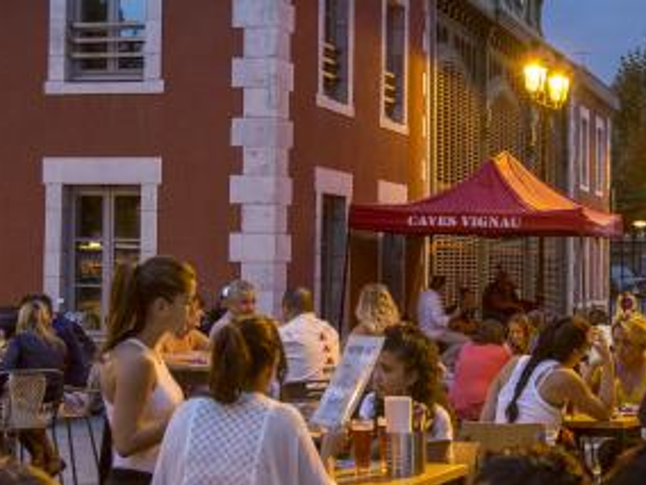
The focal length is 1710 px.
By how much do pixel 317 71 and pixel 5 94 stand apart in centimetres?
333

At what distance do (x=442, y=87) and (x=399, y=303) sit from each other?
12.5 ft

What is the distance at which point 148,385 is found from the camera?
5821mm

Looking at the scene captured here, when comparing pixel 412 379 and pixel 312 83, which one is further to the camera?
pixel 312 83

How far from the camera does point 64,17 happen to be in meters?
18.2

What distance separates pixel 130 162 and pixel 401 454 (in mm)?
11488

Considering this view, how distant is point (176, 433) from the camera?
544 cm

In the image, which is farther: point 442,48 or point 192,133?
point 442,48

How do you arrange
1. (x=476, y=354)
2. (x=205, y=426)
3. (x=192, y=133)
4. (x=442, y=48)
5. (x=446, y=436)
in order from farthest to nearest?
(x=442, y=48), (x=192, y=133), (x=476, y=354), (x=446, y=436), (x=205, y=426)

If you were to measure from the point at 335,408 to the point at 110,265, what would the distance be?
11.5 m

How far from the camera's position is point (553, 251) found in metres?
32.9

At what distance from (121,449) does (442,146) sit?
19052 millimetres

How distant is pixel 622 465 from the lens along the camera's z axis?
208 inches

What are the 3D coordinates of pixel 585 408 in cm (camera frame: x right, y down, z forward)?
(150, 95, 967)

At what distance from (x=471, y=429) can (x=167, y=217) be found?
990 centimetres

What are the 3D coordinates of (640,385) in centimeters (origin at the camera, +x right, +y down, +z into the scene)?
(226, 102, 1204)

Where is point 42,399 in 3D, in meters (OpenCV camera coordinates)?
(-1.84, 1.03, 11.40)

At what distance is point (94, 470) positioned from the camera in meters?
13.7

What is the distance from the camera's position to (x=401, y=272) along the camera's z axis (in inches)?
874

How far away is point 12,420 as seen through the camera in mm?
11162

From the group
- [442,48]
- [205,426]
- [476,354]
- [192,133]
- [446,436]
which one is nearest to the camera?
[205,426]

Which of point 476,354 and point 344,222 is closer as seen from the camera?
point 476,354

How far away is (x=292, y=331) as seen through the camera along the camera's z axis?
13.1m
